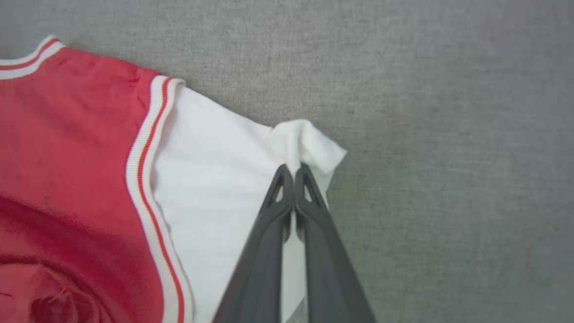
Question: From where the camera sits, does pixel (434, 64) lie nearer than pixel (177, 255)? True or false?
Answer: True

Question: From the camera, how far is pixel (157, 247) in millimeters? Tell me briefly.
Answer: Roughly 136 mm from the viewpoint.

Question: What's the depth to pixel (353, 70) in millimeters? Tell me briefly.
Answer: The camera is 122 mm from pixel (353, 70).

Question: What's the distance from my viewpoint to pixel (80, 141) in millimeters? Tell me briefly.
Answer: It's 143 mm away.

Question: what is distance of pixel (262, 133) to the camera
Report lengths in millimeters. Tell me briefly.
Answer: I'd estimate 127 mm.

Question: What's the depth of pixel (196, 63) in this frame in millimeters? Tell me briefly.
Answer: It's roughly 136 mm from the lens.

